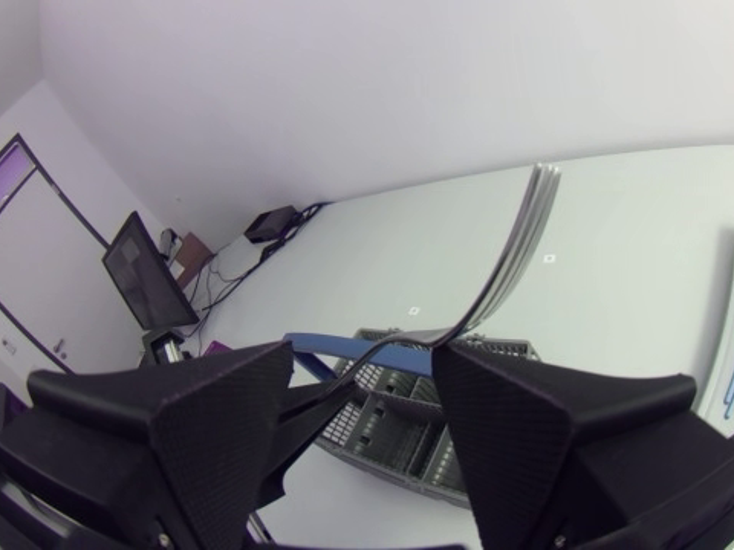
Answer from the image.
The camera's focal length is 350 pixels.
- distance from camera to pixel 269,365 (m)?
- Approx. 0.088m.
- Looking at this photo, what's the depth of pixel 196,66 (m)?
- Approx. 0.878m.
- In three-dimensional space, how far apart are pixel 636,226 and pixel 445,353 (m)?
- Approx. 0.484m.
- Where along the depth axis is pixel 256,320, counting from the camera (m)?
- Approx. 0.872m.
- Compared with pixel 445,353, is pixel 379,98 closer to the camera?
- No.
